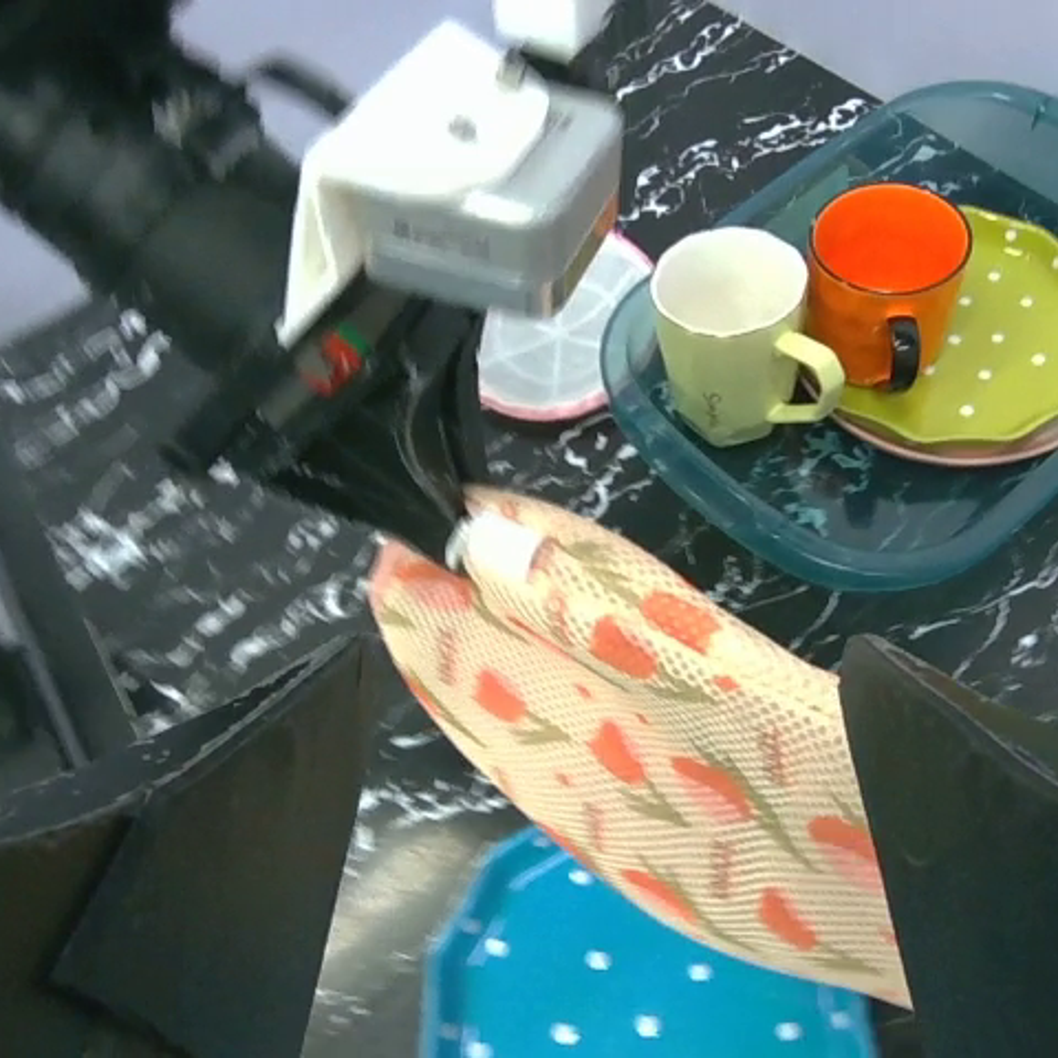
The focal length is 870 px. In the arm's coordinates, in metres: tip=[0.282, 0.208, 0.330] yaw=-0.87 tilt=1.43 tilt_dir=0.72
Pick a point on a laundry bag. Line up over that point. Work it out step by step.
Laundry bag: pixel (660, 739)
Where the gripper would land: (667, 842)
Gap right in the image ≈ 0.001 m
Gap up in the image ≈ 0.024 m
Image right, in the arm's axes = (cos(yaw), sin(yaw)) = (cos(-0.87), sin(-0.87)) = (0.645, -0.764)
Image up, in the arm's axes = (-sin(yaw), cos(yaw)) = (0.764, 0.645)
Move = gap right * image right + gap up * image up = 0.001 * (0.645, -0.764) + 0.024 * (0.764, 0.645) = (0.019, 0.015) m
New position = tip + move = (0.282, 0.208) + (0.019, 0.015) = (0.301, 0.223) m
Length of the move = sqrt(0.019^2 + 0.015^2) = 0.024 m
Lined up to begin with (within 0.02 m)? 0.024 >= 0.02, so no
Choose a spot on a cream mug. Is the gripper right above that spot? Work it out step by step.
Cream mug: pixel (726, 320)
Where the gripper would land: (667, 842)
Gap right in the image ≈ 0.036 m
Gap up in the image ≈ 0.271 m
Image right, in the arm's axes = (cos(yaw), sin(yaw)) = (cos(-0.87), sin(-0.87)) = (0.645, -0.764)
Image up, in the arm's axes = (-sin(yaw), cos(yaw)) = (0.764, 0.645)
Move = gap right * image right + gap up * image up = 0.036 * (0.645, -0.764) + 0.271 * (0.764, 0.645) = (0.230, 0.147) m
New position = tip + move = (0.282, 0.208) + (0.230, 0.147) = (0.512, 0.355) m
Length of the move = sqrt(0.230^2 + 0.147^2) = 0.273 m
Lined up (within 0.02 m)? 0.273 >= 0.02, so no
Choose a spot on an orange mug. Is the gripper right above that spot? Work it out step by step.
Orange mug: pixel (887, 254)
Where the gripper would land: (667, 842)
Gap right in the image ≈ 0.129 m
Gap up in the image ≈ 0.325 m
Image right, in the arm's axes = (cos(yaw), sin(yaw)) = (cos(-0.87), sin(-0.87)) = (0.645, -0.764)
Image up, in the arm's axes = (-sin(yaw), cos(yaw)) = (0.764, 0.645)
Move = gap right * image right + gap up * image up = 0.129 * (0.645, -0.764) + 0.325 * (0.764, 0.645) = (0.332, 0.111) m
New position = tip + move = (0.282, 0.208) + (0.332, 0.111) = (0.614, 0.319) m
Length of the move = sqrt(0.332^2 + 0.111^2) = 0.350 m
Lined up (within 0.02 m)? 0.350 >= 0.02, so no
